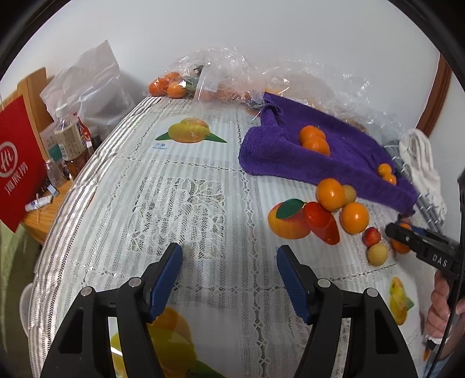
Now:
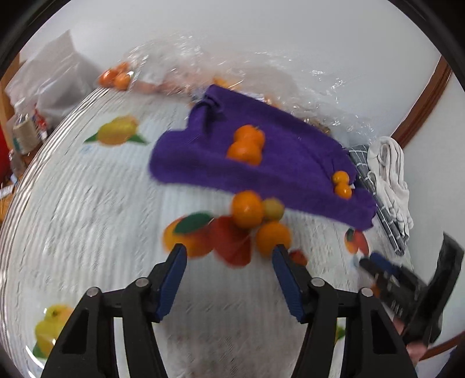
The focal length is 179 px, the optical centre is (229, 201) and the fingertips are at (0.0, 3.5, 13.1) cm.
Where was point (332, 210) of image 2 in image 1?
[385, 197]
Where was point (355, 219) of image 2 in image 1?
[403, 205]
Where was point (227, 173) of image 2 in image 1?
[308, 164]
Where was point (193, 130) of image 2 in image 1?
[274, 126]
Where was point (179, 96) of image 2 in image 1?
[237, 102]
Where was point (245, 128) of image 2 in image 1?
[309, 128]
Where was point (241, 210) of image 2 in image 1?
[328, 195]
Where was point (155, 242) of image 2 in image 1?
[262, 228]
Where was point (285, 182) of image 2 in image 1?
[353, 170]
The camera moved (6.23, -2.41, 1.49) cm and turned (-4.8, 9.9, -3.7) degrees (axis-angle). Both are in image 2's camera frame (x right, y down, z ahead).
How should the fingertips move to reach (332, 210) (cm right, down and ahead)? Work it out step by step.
Same point in image 1: (385, 197)
Lens distortion: noticeable, but triangulation still works here
With the camera's turn undone = (385, 197) rotated by (4.8, -9.9, 3.7) degrees = (338, 191)
Disparity in y = 191 − 210 = -19 px
Pixels from centre = 191 − 201 = -10 px
Depth = (focal length × move down − pixels from centre × move ahead) ÷ disparity = (179 × (-2.41) − (-10) × 1.49) ÷ (-19) = (-431.39 − (-14.9)) ÷ (-19) = -416.49 ÷ (-19) = 21.9 cm
Right of the camera ≈ 14.2 cm
Down from the camera ≈ 1.2 cm
From the fingertips = (right, down, depth) − fingertips = (14.2, 1.2, 21.9) − (0.0, 3.5, 13.1) = (14.2, -2.3, 8.8) cm
Between the fingers? no
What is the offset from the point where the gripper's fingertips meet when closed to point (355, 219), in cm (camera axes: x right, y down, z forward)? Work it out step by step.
Same point in image 1: (403, 205)
Lens distortion: too large to triangulate
Estimated depth ≈ 24.5 cm
Right of the camera ≈ 21.2 cm
Down from the camera ≈ 2.9 cm
From the fingertips = (right, down, depth) − fingertips = (21.2, 2.9, 24.5) − (0.0, 3.5, 13.1) = (21.2, -0.6, 11.4) cm
Between the fingers? no
